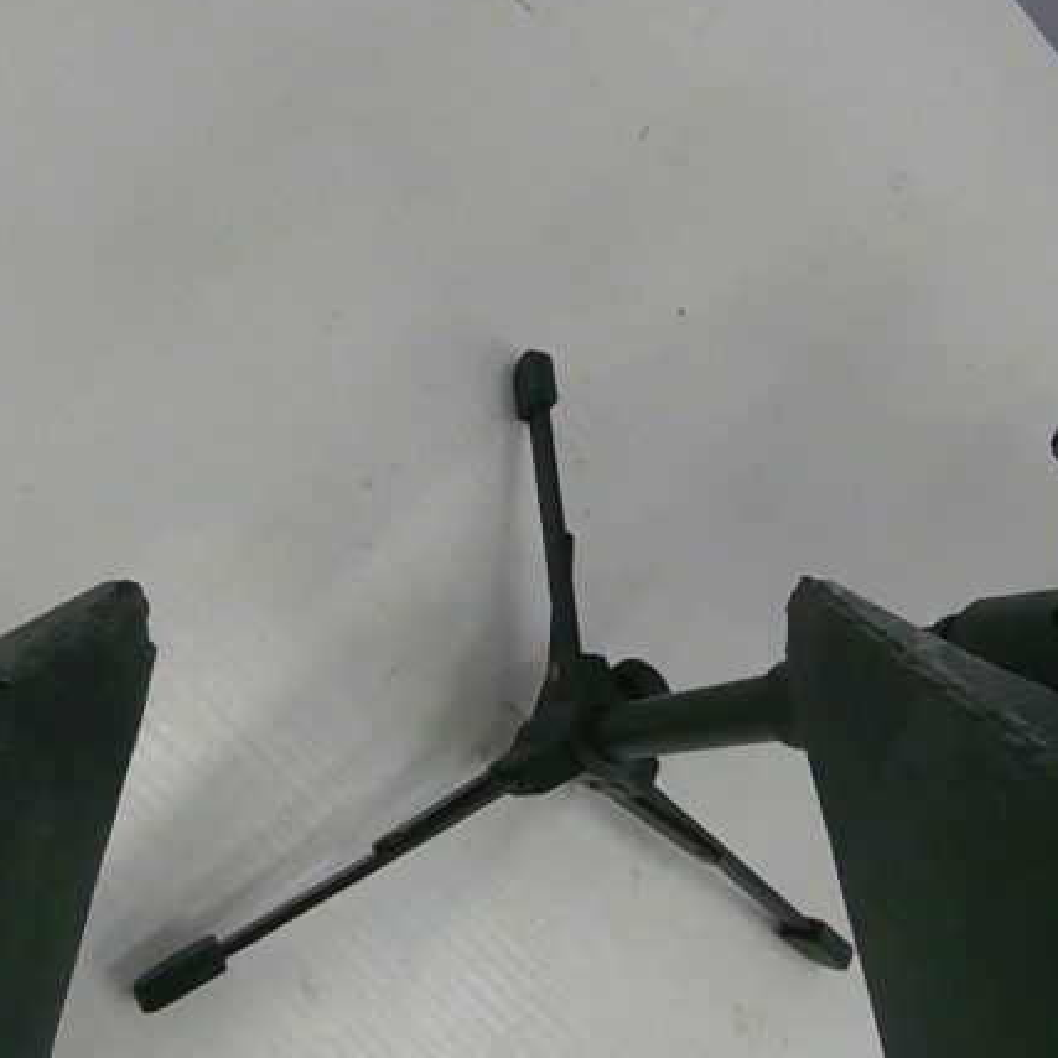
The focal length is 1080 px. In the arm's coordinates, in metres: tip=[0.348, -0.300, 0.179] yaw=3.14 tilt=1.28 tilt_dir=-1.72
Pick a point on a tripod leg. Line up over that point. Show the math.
Tripod leg: at (196, 960)
Going straight down, the gripper lands at: (216, 735)
Gap right in the picture: about -0.001 m
Gap up in the picture: about -0.053 m
Picture right, in the arm's axes = (cos(yaw), sin(yaw)) = (cos(3.14), sin(3.14)) = (-1.000, 0.002)
Picture up, in the arm's axes = (-sin(yaw), cos(yaw)) = (-0.002, -1.000)
Move = gap right * picture right + gap up * picture up = -0.001 * (-1.000, 0.002) + (-0.053) * (-0.002, -1.000) = (0.001, 0.053) m
Goal = tip + move = (0.348, -0.300) + (0.001, 0.053) = (0.349, -0.247) m
Distance to move = sqrt(0.001^2 + 0.053^2) = 0.053 m
Lined up before moving (within 0.02 m)? 0.053 >= 0.02, so no
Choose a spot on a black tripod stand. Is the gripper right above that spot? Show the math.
Black tripod stand: at (576, 747)
Going straight down, the gripper lands at: (216, 735)
Gap right in the picture: about 0.084 m
Gap up in the picture: about -0.003 m
Picture right, in the arm's axes = (cos(yaw), sin(yaw)) = (cos(3.14), sin(3.14)) = (-1.000, 0.002)
Picture up, in the arm's axes = (-sin(yaw), cos(yaw)) = (-0.002, -1.000)
Move = gap right * picture right + gap up * picture up = 0.084 * (-1.000, 0.002) + (-0.003) * (-0.002, -1.000) = (-0.084, 0.003) m
Goal = tip + move = (0.348, -0.300) + (-0.084, 0.003) = (0.264, -0.297) m
Distance to move = sqrt((-0.084)^2 + 0.003^2) = 0.084 m
Lined up (within 0.02 m)? 0.084 >= 0.02, so no
